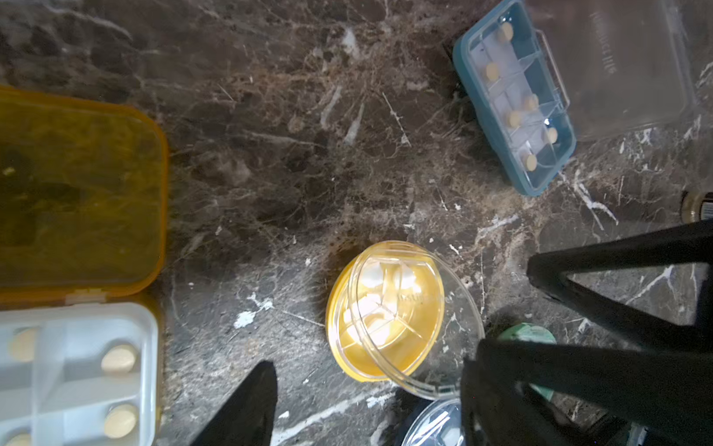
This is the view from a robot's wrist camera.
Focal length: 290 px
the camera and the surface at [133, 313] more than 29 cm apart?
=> no
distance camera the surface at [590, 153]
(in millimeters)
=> 254
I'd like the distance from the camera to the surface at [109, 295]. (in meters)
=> 0.123
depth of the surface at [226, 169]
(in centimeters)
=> 14.3
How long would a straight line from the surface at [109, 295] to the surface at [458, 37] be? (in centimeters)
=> 22.8
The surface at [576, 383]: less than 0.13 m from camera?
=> yes
